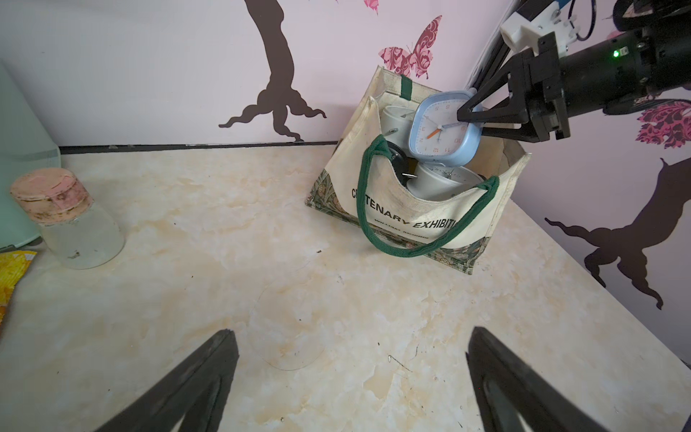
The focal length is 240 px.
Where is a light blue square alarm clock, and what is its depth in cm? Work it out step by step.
Pixel: (445, 140)
Endpoints: (440, 165), (451, 91)
Apparent size = sqrt((451 - 440)^2 + (165 - 91)^2) = 75 px
Actual size ≈ 9.8 cm
Distance from the camera = focal length * actual size / apparent size = 240 * 9.8 / 75 = 31.4 cm
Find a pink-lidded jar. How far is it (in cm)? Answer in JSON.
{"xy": [82, 236], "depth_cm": 28.2}
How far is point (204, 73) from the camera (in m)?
0.465
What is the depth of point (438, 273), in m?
0.438
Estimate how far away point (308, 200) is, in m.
0.471
